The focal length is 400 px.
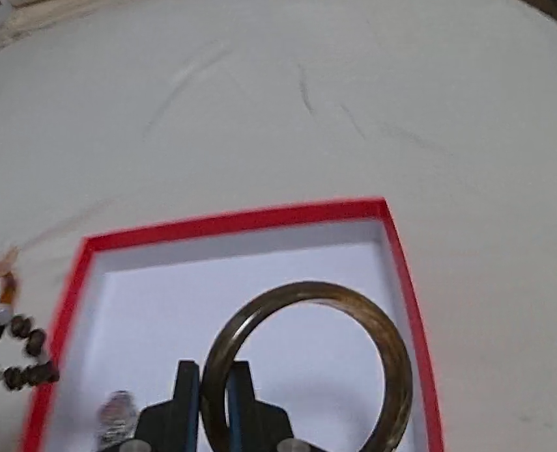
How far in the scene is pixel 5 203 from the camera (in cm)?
37.4

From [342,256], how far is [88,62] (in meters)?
0.65

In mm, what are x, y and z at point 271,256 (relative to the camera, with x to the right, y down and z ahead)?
(-5, 20, 264)

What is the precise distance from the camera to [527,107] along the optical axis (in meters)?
0.38

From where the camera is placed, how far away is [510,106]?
1.244 feet

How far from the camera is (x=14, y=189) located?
387 millimetres

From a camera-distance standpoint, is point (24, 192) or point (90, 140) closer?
point (24, 192)

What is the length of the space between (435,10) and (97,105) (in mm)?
604

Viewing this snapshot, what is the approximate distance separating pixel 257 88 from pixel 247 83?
0.02 metres

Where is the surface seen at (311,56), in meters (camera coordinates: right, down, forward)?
(0.049, -0.225, 0.497)

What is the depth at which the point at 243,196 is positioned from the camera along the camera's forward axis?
32.0 centimetres

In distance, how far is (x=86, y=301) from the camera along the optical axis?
0.24 metres

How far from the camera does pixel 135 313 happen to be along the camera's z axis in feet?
0.82

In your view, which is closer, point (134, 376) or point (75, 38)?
point (134, 376)

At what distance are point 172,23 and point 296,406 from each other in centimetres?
76.8

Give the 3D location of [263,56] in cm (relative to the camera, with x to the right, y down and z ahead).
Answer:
(-1.4, -23.2, 51.4)

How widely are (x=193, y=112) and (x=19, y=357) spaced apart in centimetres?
31.2

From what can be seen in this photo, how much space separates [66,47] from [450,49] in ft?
2.68

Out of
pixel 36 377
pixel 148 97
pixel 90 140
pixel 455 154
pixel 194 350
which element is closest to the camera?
pixel 36 377

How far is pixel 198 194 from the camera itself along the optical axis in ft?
1.08

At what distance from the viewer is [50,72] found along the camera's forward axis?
0.67 metres

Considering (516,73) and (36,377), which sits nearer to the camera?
(36,377)

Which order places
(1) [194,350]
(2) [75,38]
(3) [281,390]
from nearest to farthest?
(3) [281,390] → (1) [194,350] → (2) [75,38]
